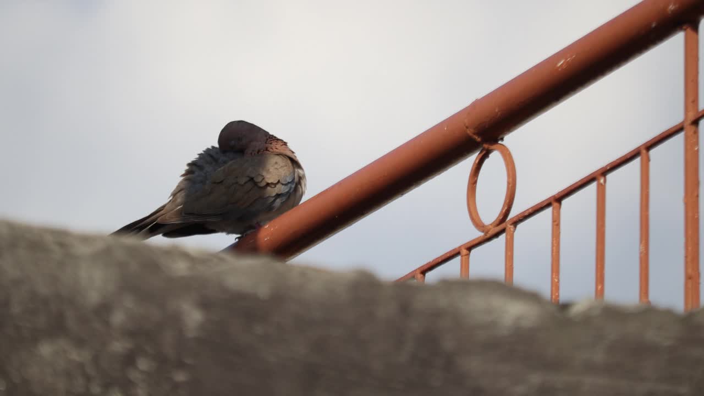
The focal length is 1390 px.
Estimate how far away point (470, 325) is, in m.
0.78
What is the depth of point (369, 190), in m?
1.07
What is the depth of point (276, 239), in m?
1.13
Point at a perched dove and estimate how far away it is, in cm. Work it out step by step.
Pixel: (229, 187)
Edge pixels: (113, 233), (295, 154)
Size in pixels = sqrt((295 - 113)^2 + (233 - 154)^2) = 198 px
Actual size ≈ 22.0 cm
Distance from the camera = focal length * actual size / size in pixels = 1390 * 22.0 / 198 = 154.4 cm
